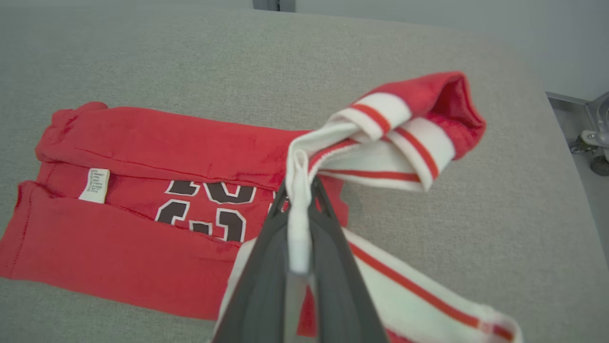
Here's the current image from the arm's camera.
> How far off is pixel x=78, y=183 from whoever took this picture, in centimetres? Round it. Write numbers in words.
Twenty-one centimetres.
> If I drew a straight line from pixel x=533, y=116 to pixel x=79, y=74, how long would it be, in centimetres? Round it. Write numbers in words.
Fifty-six centimetres.
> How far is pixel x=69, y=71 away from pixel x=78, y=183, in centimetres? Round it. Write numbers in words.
Seventeen centimetres.
